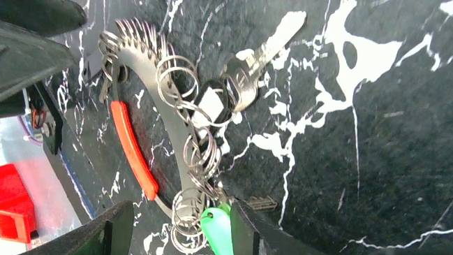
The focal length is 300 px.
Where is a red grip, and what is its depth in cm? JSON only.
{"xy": [128, 141], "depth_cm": 23.3}
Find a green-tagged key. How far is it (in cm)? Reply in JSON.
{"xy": [216, 214], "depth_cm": 17.2}
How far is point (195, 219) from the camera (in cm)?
19.9
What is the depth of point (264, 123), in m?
0.140
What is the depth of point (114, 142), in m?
0.268
